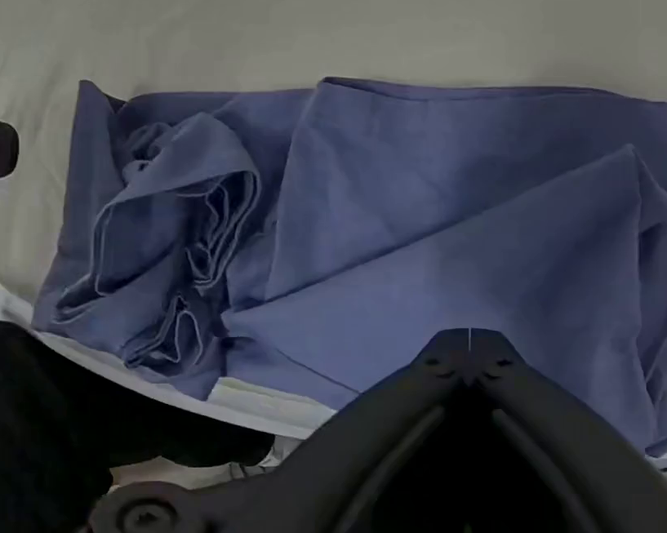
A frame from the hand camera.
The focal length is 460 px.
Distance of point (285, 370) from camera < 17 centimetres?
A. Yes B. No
B. No
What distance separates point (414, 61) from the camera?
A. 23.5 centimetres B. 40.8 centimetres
A. 23.5 centimetres
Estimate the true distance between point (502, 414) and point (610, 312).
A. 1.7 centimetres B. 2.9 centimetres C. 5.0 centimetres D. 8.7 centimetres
D. 8.7 centimetres
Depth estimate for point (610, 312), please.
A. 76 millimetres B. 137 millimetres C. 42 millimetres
B. 137 millimetres
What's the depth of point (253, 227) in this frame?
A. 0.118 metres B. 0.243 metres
B. 0.243 metres
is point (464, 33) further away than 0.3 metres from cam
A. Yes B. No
B. No
